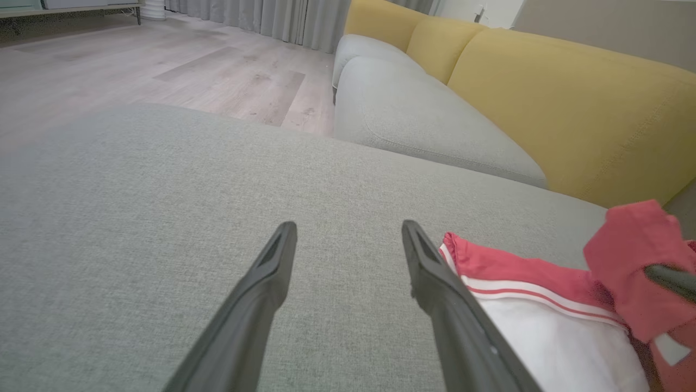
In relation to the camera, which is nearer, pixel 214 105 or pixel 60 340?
pixel 60 340

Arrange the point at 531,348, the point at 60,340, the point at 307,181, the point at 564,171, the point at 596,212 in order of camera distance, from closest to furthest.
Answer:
the point at 60,340 < the point at 531,348 < the point at 307,181 < the point at 596,212 < the point at 564,171

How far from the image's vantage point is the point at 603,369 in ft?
0.624

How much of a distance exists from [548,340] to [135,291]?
30.5 centimetres

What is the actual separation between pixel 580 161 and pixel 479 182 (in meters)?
0.484

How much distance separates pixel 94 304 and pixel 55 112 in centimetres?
127.1

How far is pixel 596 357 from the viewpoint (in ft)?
0.646

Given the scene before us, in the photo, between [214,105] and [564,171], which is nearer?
[564,171]

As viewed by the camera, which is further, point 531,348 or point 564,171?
point 564,171

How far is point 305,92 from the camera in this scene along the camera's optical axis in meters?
1.835

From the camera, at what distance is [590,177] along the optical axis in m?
0.674

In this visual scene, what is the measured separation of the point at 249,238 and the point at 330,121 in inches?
54.46

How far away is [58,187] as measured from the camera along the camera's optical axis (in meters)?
0.225

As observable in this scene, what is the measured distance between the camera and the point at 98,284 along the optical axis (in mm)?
171

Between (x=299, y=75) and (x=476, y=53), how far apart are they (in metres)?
1.359

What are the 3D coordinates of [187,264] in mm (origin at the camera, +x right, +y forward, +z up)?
(-121, 197, -43)

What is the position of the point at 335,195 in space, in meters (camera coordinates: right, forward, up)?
(-0.014, 0.302, 0.013)

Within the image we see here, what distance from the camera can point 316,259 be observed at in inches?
8.94

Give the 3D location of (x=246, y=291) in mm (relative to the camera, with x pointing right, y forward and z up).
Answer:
(-28, 73, -23)

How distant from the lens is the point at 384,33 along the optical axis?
2.460 meters

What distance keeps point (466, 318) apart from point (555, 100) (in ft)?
3.373

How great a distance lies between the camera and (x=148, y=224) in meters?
0.215

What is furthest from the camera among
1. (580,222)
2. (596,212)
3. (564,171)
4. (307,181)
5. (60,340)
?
(564,171)
